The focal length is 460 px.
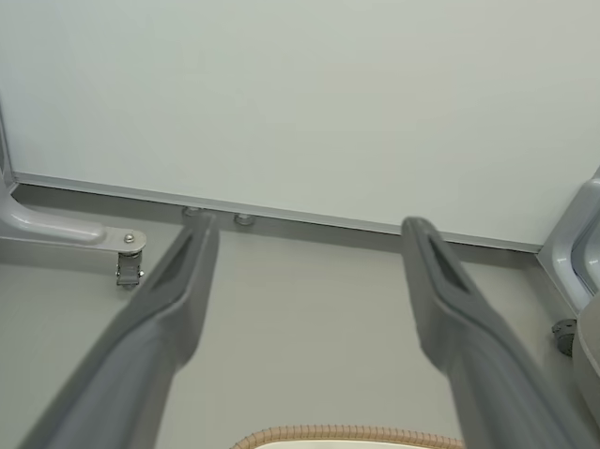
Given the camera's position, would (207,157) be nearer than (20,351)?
No

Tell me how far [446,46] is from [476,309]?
0.629 meters

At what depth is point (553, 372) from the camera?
2.352 feet

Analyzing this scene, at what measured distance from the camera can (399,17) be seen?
0.594 meters

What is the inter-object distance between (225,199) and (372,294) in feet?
0.968

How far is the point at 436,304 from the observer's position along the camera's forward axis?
0.081 metres

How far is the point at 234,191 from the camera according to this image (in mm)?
754

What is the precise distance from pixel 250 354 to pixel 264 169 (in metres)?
0.284

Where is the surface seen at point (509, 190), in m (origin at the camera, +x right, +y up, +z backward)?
(0.358, 0.059, -0.778)

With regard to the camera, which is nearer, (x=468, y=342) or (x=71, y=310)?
(x=468, y=342)

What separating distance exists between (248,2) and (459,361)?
593 millimetres

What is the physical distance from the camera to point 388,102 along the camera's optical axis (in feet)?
2.193

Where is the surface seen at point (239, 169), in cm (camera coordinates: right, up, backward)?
(-9.5, 9.0, -72.6)

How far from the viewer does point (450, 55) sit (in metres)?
0.629

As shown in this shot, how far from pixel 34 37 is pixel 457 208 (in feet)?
2.291

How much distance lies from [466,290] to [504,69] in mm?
665

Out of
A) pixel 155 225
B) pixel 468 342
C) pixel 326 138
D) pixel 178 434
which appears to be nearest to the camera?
pixel 468 342

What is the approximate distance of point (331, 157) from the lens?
28.39 inches

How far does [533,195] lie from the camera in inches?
31.04

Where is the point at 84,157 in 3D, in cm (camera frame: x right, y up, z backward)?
(-33.5, 10.4, -70.0)

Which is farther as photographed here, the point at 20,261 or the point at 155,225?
the point at 155,225

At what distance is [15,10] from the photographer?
1.840 feet

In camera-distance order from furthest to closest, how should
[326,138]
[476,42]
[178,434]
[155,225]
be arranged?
[155,225] → [326,138] → [476,42] → [178,434]
